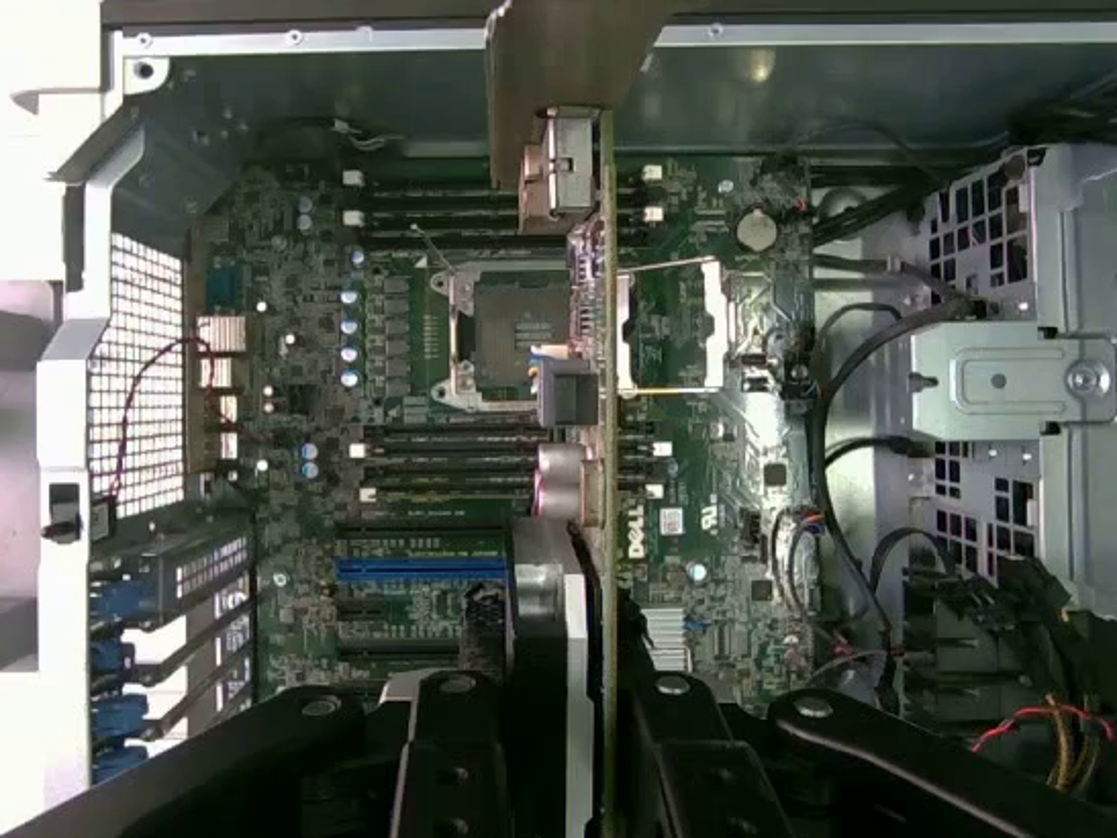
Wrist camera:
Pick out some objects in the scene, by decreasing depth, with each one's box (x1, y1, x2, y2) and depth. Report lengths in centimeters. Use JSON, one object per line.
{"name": "black cable", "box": [813, 184, 929, 247], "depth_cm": 41.9}
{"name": "black cable", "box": [825, 435, 933, 466], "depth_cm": 41.5}
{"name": "green motherboard", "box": [200, 155, 817, 709], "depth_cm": 40.4}
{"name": "black cable", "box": [815, 253, 962, 300], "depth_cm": 39.4}
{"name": "black cable", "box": [807, 298, 976, 634], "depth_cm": 34.4}

